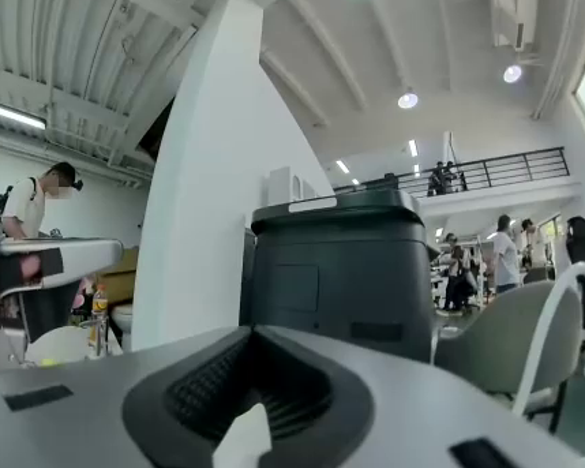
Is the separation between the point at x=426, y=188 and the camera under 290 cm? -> No.
